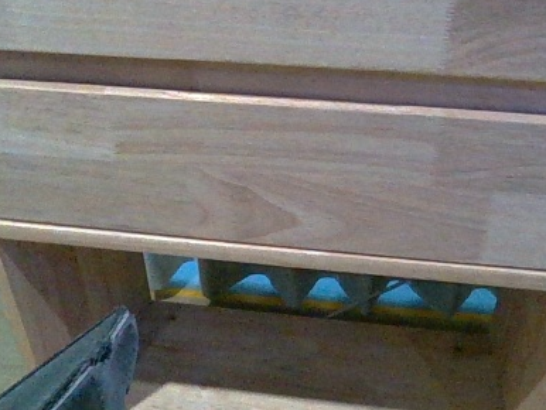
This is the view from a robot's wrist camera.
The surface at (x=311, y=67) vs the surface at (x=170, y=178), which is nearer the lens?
The surface at (x=311, y=67)
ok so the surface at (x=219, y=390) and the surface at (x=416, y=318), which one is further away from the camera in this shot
The surface at (x=416, y=318)
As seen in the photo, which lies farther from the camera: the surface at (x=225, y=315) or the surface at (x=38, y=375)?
The surface at (x=225, y=315)
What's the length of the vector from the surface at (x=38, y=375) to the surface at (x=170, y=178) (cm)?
~39.2 cm
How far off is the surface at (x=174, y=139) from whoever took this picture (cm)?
~44.7 cm
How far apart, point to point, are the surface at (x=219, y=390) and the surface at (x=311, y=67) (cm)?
~53.2 cm
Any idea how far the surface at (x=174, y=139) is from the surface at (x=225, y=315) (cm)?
~52.2 cm
